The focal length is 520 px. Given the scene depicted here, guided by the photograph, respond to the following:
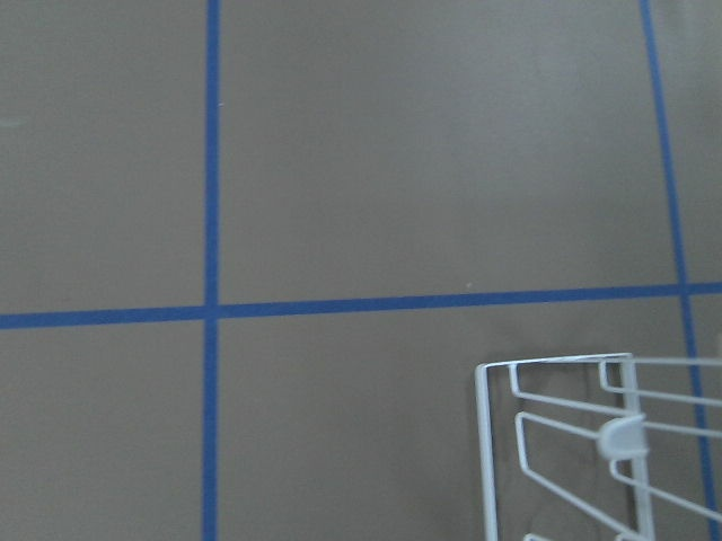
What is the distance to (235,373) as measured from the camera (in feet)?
1.26

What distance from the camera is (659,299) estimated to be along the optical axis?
45.7 cm

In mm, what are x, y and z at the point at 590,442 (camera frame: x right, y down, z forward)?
(185, 137, 421)

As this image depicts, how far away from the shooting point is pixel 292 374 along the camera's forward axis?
0.39 m

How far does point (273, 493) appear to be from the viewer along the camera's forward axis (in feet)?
1.23

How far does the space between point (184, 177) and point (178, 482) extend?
222 millimetres

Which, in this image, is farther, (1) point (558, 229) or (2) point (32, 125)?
(1) point (558, 229)

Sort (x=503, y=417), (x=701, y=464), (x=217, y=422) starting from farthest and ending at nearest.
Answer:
1. (x=701, y=464)
2. (x=503, y=417)
3. (x=217, y=422)

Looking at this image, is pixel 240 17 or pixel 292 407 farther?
pixel 240 17

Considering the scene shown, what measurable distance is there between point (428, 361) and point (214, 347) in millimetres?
162

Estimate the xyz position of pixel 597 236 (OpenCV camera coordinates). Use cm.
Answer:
(20.5, -3.2, 45.5)

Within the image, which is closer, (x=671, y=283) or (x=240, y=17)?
(x=240, y=17)

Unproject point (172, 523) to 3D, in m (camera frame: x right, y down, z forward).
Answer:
(-0.130, 0.173, 0.361)

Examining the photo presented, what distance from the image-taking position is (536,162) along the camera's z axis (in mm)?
455

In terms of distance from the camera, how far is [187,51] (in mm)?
414

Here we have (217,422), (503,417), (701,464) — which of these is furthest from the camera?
(701,464)

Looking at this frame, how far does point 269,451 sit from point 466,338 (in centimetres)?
17.4

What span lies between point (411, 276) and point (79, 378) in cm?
25.2

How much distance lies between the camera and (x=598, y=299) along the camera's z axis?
0.45 m

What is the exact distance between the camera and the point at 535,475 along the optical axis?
1.334ft

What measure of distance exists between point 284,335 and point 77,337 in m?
0.14

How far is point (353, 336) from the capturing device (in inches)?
15.87

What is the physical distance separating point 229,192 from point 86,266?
4.54 inches
